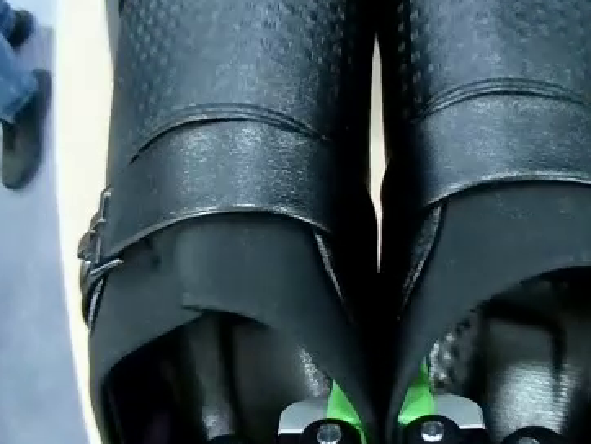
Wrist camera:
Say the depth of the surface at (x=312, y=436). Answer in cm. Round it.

Roughly 11 centimeters from the viewpoint.

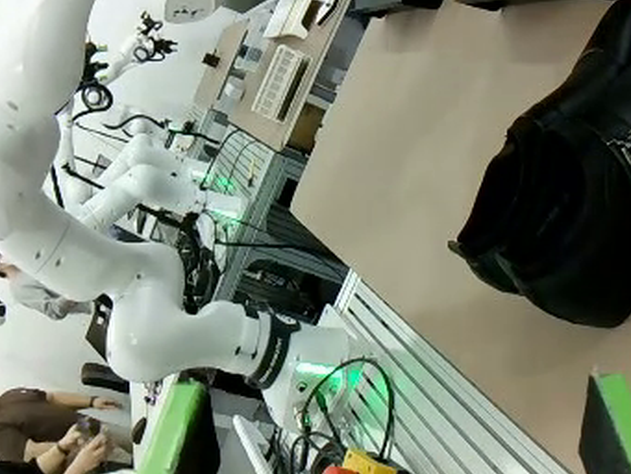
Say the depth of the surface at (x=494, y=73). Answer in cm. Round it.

Roughly 73 centimeters from the viewpoint.

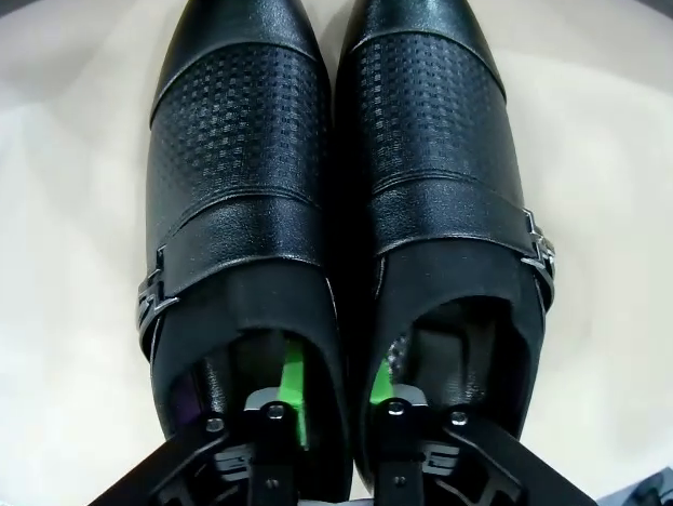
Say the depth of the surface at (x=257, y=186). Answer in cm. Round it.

Roughly 12 centimeters from the viewpoint.

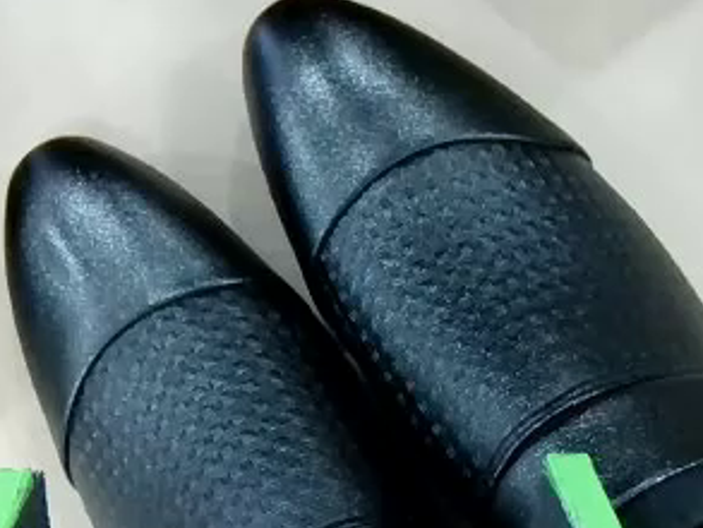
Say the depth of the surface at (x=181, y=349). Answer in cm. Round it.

Roughly 21 centimeters from the viewpoint.

